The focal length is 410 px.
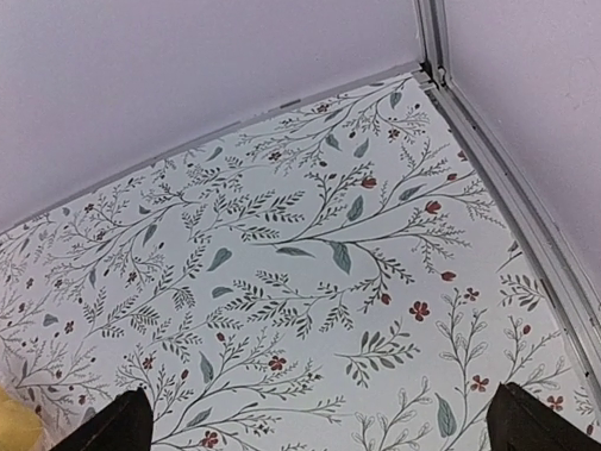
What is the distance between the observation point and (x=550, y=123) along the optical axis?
306 millimetres

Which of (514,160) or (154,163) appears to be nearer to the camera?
(514,160)

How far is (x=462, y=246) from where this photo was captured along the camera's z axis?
1.115 feet

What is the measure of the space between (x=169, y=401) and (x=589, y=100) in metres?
0.432

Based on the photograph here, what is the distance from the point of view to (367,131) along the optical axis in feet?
1.501

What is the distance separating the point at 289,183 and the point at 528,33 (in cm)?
29.0

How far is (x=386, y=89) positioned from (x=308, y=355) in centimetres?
34.0

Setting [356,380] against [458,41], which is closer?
[356,380]

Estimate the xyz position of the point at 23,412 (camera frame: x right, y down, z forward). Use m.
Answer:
(-0.288, 0.196, 0.324)

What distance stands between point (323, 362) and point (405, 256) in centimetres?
11.8

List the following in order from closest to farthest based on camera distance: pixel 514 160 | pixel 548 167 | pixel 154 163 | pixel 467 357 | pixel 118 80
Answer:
1. pixel 467 357
2. pixel 548 167
3. pixel 514 160
4. pixel 118 80
5. pixel 154 163

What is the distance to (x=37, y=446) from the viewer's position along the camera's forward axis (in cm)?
31.6

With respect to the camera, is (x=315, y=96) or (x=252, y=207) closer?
(x=252, y=207)

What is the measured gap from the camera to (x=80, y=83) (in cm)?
47.0

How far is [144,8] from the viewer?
0.414 metres

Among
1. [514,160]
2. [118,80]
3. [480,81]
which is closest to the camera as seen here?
[514,160]

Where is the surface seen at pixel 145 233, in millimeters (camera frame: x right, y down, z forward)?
(-190, 11, 475)

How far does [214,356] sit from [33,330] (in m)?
0.290

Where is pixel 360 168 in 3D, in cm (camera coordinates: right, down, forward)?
(6.4, -6.1, 42.8)

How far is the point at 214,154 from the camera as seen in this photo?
521 mm

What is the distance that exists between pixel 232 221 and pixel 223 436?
22.6 centimetres

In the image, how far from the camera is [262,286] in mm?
382

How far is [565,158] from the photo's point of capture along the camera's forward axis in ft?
0.976
